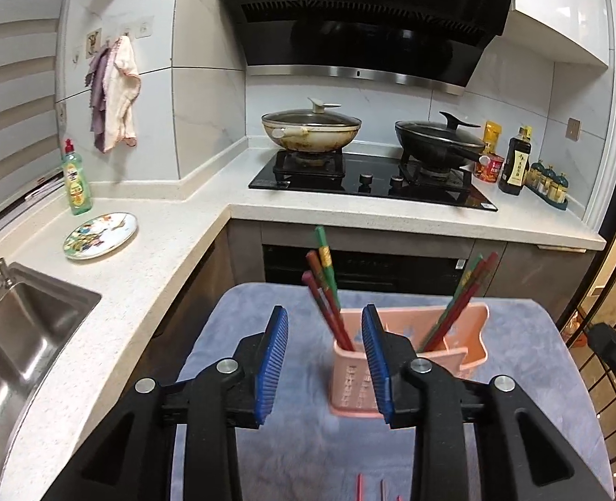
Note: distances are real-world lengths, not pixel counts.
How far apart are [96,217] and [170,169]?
10.35 inches

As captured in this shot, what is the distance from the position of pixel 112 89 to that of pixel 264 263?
64.6 cm

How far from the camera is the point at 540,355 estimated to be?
13.95 inches

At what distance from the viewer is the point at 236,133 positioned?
41.34 inches

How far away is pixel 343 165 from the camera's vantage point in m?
0.946

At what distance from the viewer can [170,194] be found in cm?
69.2

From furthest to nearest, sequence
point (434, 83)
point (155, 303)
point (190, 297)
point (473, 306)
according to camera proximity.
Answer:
point (434, 83), point (190, 297), point (155, 303), point (473, 306)

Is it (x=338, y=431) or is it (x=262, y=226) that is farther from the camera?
(x=262, y=226)

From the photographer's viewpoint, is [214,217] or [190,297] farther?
[214,217]

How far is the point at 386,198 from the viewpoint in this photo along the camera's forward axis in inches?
29.27

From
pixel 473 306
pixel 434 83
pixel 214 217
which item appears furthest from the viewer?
pixel 434 83

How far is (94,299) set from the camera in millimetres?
378

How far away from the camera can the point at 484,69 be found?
855mm

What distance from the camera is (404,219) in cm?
66.2

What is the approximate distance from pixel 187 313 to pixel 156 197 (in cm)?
37.6

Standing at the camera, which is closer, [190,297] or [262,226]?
[190,297]

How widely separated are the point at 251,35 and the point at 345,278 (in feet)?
2.992

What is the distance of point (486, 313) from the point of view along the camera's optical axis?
0.925 ft

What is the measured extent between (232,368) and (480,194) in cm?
96.9

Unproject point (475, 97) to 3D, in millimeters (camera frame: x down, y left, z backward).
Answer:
(-662, -721, -936)

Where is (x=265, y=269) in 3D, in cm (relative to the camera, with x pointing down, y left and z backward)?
(5.6, 12.4, -81.7)

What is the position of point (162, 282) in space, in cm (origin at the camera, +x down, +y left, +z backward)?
(5.6, 24.7, -43.3)

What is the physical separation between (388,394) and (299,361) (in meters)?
0.353
